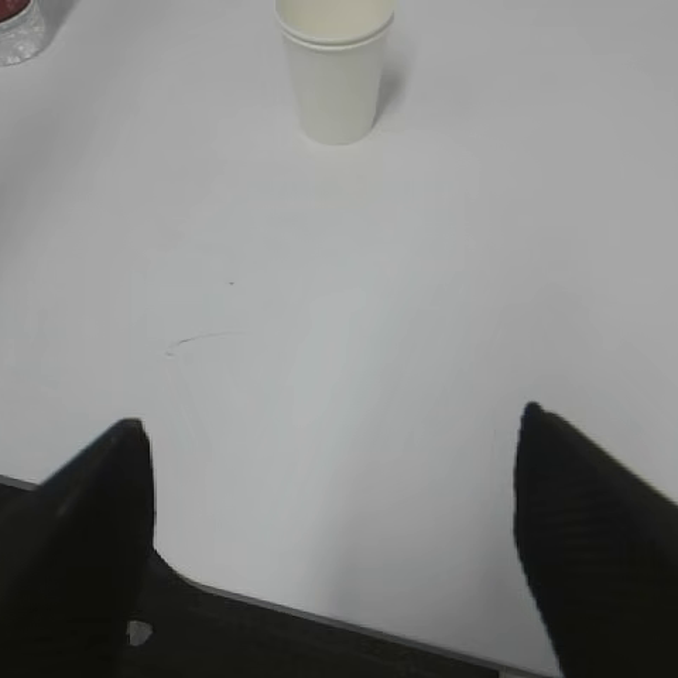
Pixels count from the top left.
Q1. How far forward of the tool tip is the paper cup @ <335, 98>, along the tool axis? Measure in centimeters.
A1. 35.9

